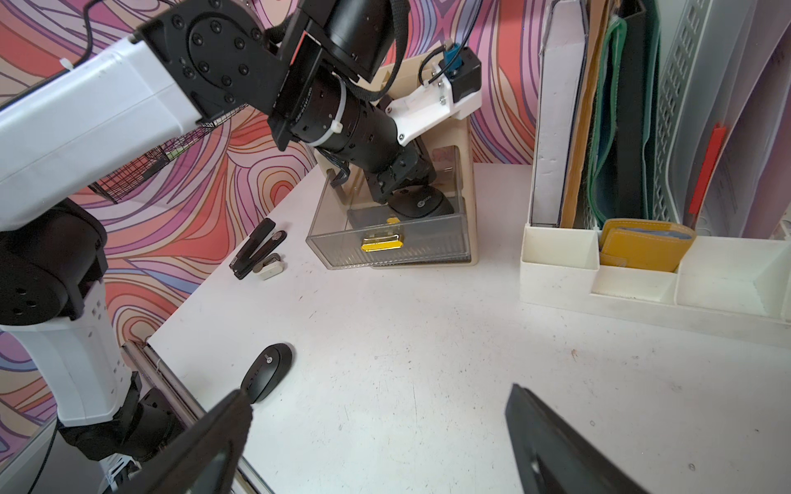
By how much should the gripper move forward to bring its tips level with the white file holder @ x=564, y=276? Round it. Don't use digits.
Answer: Twenty-five centimetres.
left or right of the jaws: the white file holder @ x=564, y=276
Answer: Right.
